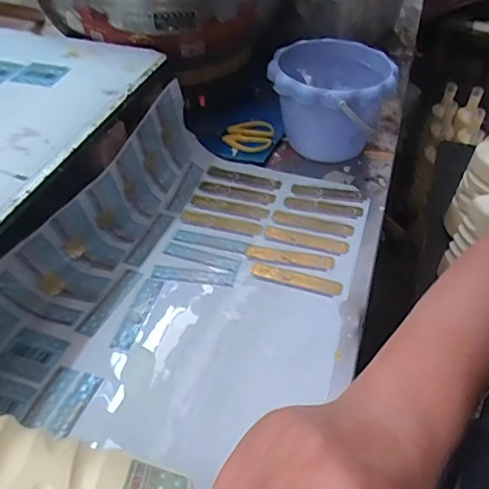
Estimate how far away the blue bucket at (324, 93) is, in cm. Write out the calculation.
Endpoints: (266, 75), (399, 75)
Real span ≈ 17.2 cm
Span in pixels = 399 − 266 = 133 px
Focal length ≈ 520 px
Depth = focal length × real span / span in pixels = 520 × 17.2 / 133 = 67.2 cm
